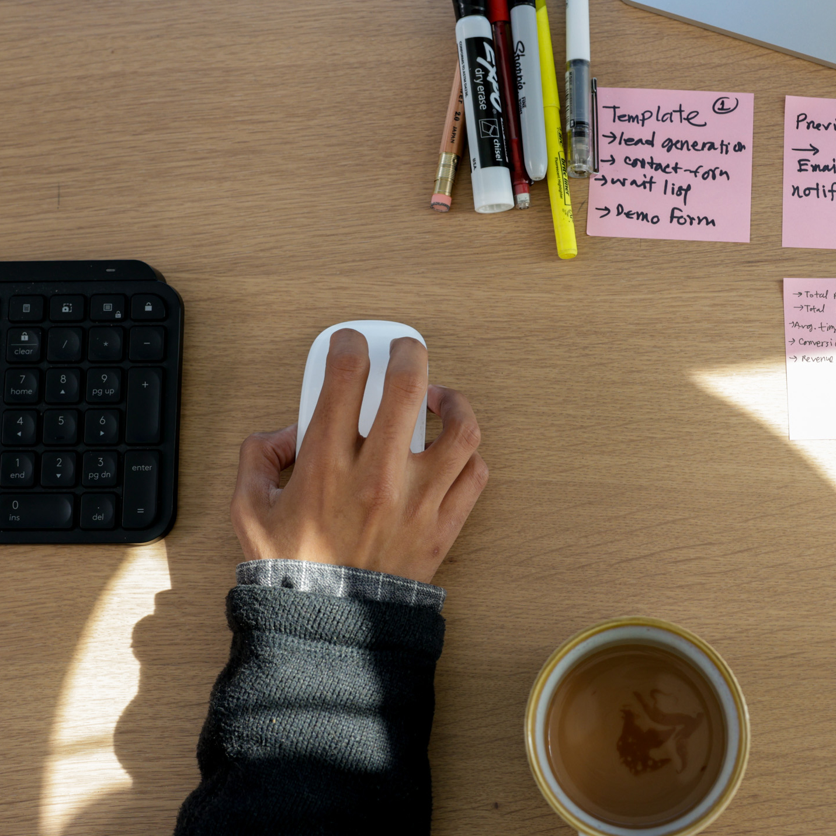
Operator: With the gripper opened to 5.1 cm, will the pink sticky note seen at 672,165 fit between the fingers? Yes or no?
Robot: No
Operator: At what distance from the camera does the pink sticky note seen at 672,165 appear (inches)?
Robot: 21.2
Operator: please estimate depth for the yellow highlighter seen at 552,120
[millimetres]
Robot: 535
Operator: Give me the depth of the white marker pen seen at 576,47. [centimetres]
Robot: 54.0
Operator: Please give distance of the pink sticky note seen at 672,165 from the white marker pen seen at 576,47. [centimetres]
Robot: 7.5
